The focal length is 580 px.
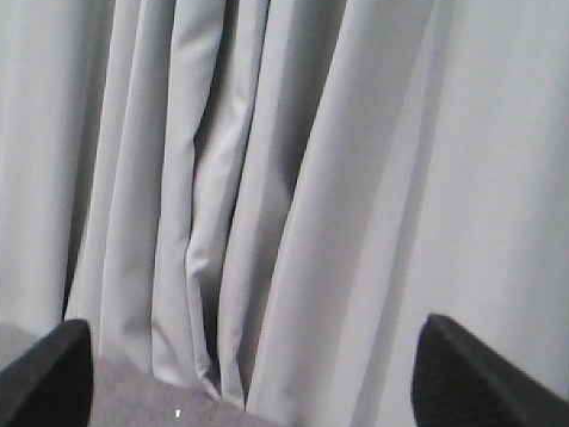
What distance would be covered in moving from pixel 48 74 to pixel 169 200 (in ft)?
0.659

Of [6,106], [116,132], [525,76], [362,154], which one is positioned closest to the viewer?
[525,76]

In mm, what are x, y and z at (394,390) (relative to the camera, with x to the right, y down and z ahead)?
(110, 178, 600)

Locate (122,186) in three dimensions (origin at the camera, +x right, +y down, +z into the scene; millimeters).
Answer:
(-168, -28, 597)

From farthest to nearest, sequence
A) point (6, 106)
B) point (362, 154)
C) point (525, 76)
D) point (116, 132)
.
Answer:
point (6, 106) > point (116, 132) > point (362, 154) > point (525, 76)

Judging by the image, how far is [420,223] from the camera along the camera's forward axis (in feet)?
1.919

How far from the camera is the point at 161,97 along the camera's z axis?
59.2 centimetres

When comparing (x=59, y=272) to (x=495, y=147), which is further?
(x=59, y=272)

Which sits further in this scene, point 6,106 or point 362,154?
point 6,106

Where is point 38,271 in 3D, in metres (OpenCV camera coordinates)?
(-0.279, 0.066, 0.659)

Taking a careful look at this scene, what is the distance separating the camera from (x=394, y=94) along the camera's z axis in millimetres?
560

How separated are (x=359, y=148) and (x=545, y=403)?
0.485 metres

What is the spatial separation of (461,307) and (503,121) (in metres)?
0.176

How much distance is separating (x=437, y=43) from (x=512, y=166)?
0.450 feet

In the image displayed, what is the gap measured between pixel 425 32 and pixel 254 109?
0.579 feet

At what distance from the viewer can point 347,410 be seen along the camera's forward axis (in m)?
0.599

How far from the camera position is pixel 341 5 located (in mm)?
552

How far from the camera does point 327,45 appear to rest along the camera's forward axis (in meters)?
0.561

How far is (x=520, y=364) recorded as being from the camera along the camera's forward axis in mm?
532

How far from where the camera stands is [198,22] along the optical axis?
22.06 inches

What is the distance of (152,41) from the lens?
1.875 feet

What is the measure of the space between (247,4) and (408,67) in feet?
0.538

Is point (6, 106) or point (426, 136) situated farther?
point (6, 106)
